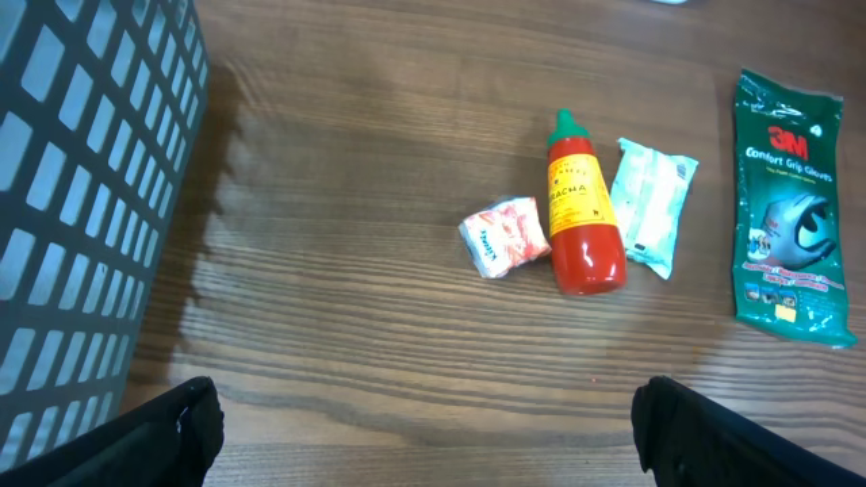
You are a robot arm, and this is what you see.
Horizontally in the image, which side of the package seen at x=654, y=175 is the gripper on?

left

In the photo, does the bottle seen at x=585, y=232 need to be moved right or left to come in line with the stationary gripper?

left

Does forward motion of 40 centimeters put the gripper's fingertips on the far side of the point level with the bottle seen at x=585, y=232? Reply YES or NO.

YES.

